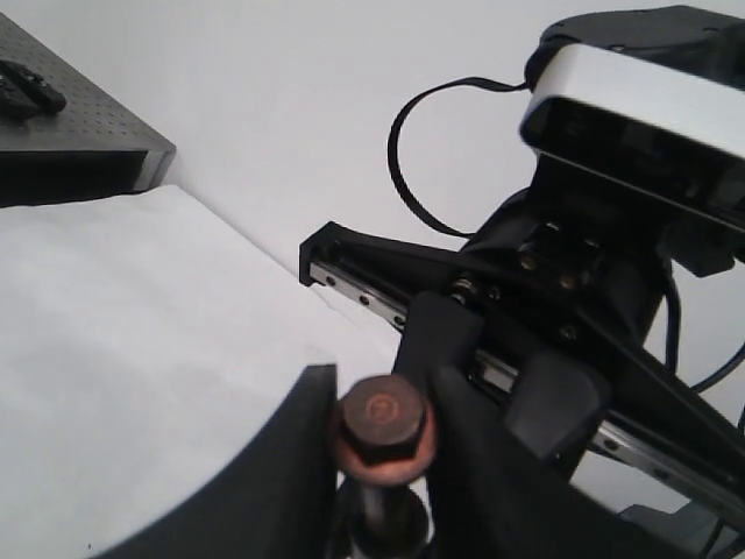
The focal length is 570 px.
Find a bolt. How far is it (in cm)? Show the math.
Position in the image: (384, 414)
Endpoints: (383, 376), (383, 461)
Span in pixels = 461 - 376 = 85 px
True span ~ 1.3 cm
Depth = focal length * true span / span in pixels = 570 * 1.3 / 85 = 8.7 cm
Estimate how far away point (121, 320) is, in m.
0.568
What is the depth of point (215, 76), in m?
0.840
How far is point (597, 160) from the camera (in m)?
0.165
